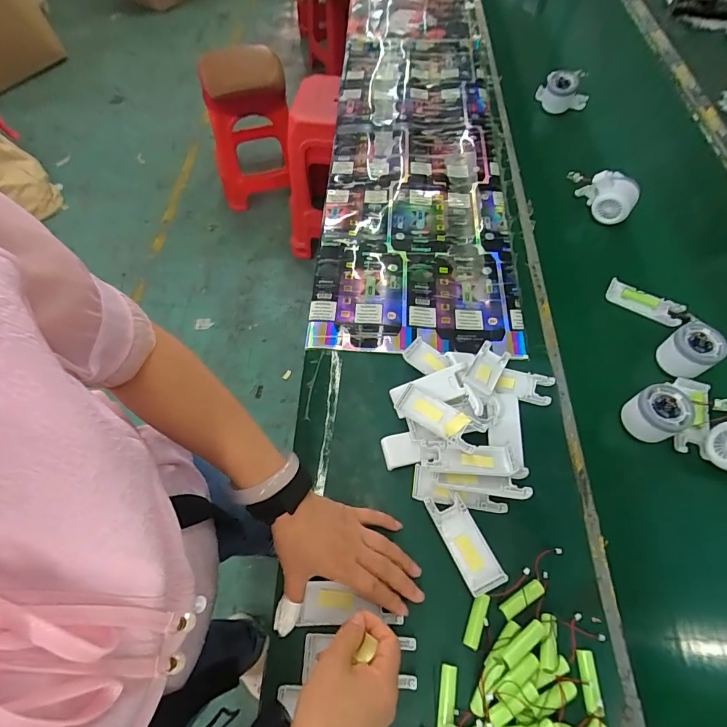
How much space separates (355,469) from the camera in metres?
0.490

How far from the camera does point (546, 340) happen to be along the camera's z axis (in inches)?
22.59

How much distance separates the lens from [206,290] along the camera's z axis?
1701 millimetres

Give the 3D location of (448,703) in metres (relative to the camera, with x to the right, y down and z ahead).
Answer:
(0.078, 0.310, 0.369)

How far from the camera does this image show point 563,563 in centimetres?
43.4

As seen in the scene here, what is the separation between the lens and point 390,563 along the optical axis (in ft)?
1.353

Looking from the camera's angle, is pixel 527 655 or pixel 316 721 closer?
pixel 316 721

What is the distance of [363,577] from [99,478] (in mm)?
285

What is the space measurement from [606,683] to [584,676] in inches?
1.24

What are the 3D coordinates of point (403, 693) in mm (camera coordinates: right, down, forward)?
(37, 306, 376)

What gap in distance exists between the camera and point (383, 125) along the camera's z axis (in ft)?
2.897

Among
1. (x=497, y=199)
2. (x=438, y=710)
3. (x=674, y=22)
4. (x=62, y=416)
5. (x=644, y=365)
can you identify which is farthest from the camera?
(x=674, y=22)

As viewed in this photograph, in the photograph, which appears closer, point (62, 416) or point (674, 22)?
point (62, 416)

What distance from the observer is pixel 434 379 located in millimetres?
516

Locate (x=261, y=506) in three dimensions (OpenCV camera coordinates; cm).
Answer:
(-9.3, 13.2, 37.3)

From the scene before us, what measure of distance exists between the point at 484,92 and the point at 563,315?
58.8 cm

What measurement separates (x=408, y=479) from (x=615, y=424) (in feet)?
0.971

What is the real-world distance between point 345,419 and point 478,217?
43.4cm

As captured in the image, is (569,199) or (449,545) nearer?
(449,545)

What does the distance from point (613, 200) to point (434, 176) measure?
0.306 meters

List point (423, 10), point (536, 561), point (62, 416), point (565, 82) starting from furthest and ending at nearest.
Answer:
point (423, 10)
point (565, 82)
point (536, 561)
point (62, 416)

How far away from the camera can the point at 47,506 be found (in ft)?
0.574

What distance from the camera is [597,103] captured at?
0.892 m
